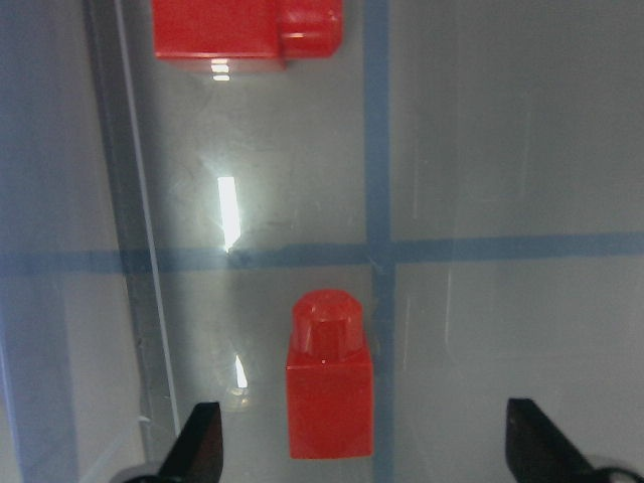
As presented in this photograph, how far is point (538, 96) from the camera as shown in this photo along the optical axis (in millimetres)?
180

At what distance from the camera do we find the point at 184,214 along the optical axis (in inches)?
7.36

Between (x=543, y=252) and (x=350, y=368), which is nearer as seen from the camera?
(x=350, y=368)

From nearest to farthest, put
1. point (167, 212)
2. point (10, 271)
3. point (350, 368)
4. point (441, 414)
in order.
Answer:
1. point (10, 271)
2. point (350, 368)
3. point (167, 212)
4. point (441, 414)

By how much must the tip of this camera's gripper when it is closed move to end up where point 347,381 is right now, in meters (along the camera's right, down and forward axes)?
(-0.004, -0.009, 0.003)

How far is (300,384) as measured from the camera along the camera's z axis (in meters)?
0.16

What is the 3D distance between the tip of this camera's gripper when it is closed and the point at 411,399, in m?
0.06

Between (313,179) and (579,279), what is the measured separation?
0.12m

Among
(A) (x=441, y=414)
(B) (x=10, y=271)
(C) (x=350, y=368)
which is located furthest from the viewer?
(A) (x=441, y=414)

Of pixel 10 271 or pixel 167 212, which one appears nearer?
pixel 10 271

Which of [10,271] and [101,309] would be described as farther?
[101,309]

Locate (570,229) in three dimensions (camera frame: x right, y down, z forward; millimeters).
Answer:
(101, -6, 193)

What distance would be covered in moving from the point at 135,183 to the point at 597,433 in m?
0.23

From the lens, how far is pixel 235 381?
204mm

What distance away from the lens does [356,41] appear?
174 mm

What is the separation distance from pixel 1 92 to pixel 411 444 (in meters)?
0.21

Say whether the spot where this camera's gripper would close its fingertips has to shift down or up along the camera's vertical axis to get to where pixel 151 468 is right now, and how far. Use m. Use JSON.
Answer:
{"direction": "down", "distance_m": 0.045}

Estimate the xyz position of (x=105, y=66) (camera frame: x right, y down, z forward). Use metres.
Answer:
(-0.082, -0.066, 0.173)

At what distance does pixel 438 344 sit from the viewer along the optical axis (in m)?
0.20

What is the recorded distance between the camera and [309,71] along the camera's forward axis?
0.18 meters

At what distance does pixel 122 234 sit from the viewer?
0.19 meters

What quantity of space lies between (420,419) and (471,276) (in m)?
0.07

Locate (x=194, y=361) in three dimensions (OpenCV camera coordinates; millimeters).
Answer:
(-56, 51, 202)

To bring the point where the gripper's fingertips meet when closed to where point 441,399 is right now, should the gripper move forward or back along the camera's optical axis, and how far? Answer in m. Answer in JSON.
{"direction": "forward", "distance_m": 0.049}

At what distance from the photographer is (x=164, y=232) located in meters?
0.19

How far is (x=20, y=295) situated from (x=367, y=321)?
0.13 metres

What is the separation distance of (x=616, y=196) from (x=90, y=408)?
223mm
